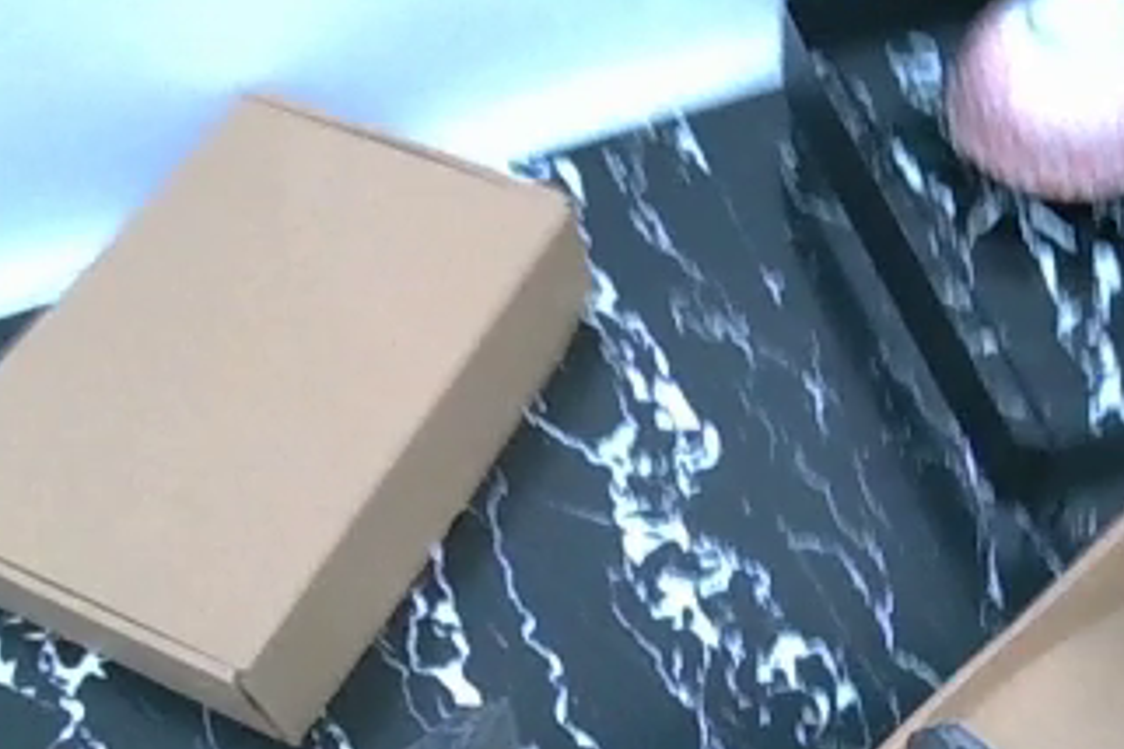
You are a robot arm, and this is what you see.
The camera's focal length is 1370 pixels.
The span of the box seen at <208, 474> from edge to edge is 194mm.
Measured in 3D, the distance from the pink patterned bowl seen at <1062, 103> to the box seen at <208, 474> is 409mm.
